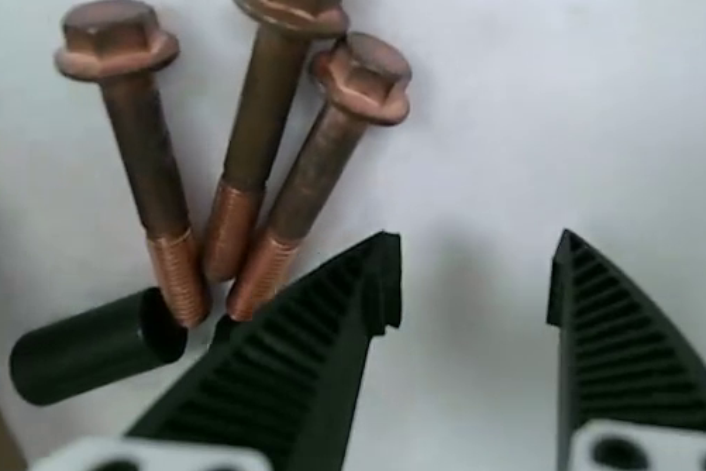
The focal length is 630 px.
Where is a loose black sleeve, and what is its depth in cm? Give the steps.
Position in the image: (88, 346)
Edges: (83, 313), (109, 383)
Size in the image = √((109 - 83)² + (383 - 313)²) = 75 px
True size ≈ 1.7 cm
Depth = focal length × true size / size in the image = 630 × 1.7 / 75 = 14.3 cm
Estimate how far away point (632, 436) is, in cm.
7.4
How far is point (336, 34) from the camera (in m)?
0.118
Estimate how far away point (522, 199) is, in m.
0.151
